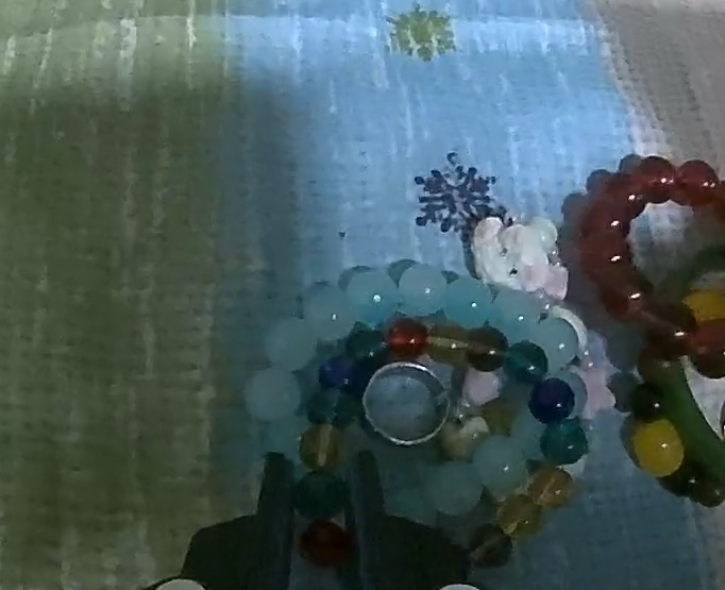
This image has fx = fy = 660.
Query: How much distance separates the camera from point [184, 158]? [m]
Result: Approximately 0.155 m.
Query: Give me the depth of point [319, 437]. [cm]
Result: Close to 13.3 cm.
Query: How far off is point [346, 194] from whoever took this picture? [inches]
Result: 6.2 in or so.
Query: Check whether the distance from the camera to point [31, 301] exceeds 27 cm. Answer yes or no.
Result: No
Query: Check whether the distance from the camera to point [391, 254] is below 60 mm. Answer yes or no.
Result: No
